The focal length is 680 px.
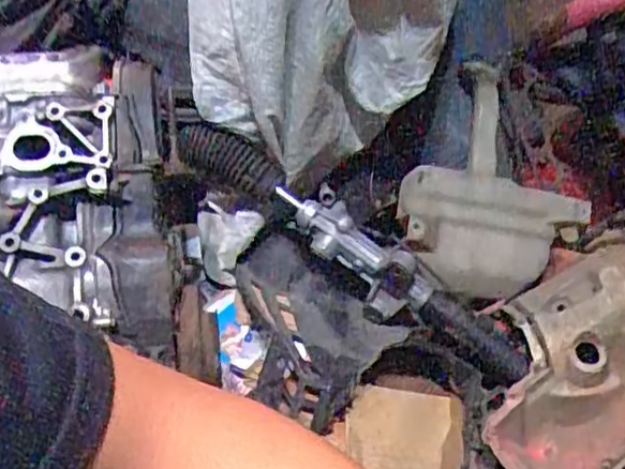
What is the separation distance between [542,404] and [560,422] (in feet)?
0.103

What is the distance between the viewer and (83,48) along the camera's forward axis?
2.676 feet

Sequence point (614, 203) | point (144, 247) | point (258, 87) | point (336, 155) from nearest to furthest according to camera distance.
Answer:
point (144, 247)
point (258, 87)
point (336, 155)
point (614, 203)

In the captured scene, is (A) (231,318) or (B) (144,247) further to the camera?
(A) (231,318)

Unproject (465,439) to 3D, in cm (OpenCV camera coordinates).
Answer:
(21.8, 29.2, 96.9)

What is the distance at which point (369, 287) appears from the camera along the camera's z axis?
101.6 centimetres

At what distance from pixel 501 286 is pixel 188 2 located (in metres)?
0.605

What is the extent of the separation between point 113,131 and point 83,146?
1.51 inches

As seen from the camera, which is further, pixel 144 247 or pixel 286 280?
pixel 286 280

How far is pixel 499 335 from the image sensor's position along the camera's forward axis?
3.253 feet

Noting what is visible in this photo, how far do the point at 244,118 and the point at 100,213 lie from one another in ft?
0.923

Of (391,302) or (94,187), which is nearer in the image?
(94,187)

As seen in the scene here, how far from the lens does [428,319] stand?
1000 millimetres

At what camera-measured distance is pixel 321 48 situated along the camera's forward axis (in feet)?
2.763

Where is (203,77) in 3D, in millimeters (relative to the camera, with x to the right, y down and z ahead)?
(-149, -215, 930)

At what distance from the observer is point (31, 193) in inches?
29.60

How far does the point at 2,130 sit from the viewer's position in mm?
780

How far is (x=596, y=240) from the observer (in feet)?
3.868

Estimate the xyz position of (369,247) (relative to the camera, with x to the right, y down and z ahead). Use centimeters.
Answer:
(8.2, 1.9, 98.3)

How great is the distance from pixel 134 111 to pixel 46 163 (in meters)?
0.120

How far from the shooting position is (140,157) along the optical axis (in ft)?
2.537

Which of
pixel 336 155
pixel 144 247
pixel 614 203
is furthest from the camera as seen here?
pixel 614 203

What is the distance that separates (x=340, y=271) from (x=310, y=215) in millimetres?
97
